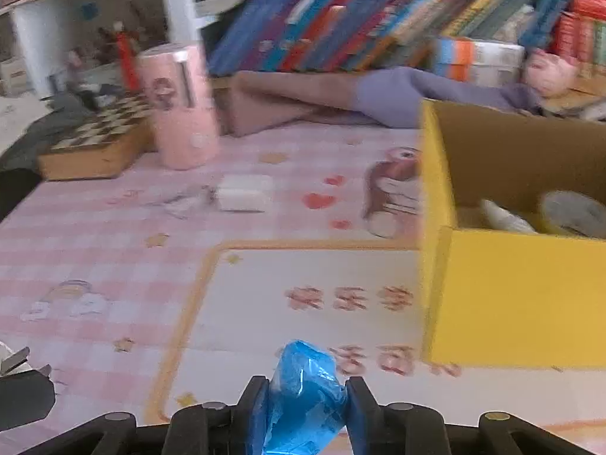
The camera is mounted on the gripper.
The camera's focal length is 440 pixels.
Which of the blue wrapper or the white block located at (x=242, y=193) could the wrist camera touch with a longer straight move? the white block
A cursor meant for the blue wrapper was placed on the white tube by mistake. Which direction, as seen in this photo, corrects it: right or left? left
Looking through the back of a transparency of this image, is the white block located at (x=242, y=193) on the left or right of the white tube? right
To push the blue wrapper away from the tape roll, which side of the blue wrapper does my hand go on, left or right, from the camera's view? right
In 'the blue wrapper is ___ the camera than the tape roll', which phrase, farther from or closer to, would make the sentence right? closer to
